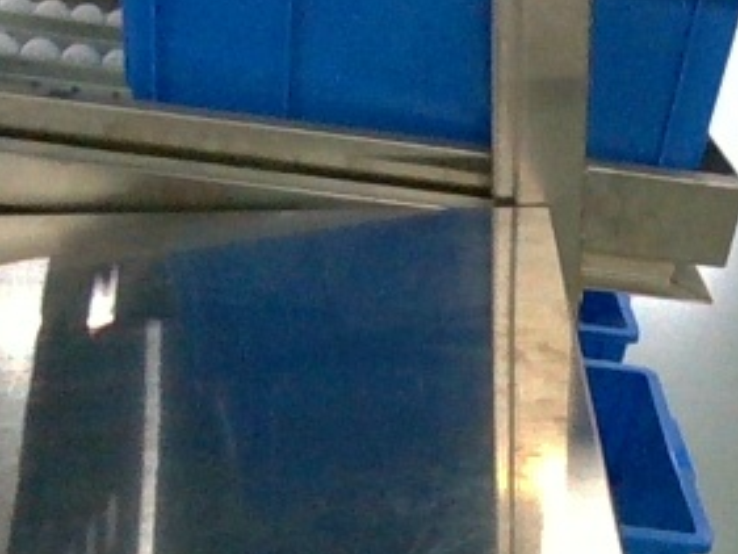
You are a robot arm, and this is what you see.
The image puts the surface at (263,124) at a depth of 80 cm.
Taking depth into account, the surface at (263,124) and the surface at (245,227) are 9 cm apart.
In this image, the depth of the surface at (684,87) is roughly 79 cm.
In this image, the depth of the surface at (516,116) is roughly 72 cm.
The distance of the surface at (458,240) from the surface at (605,240) is about 16 cm.
Measured from the camera, the surface at (245,227) is 75 cm away.
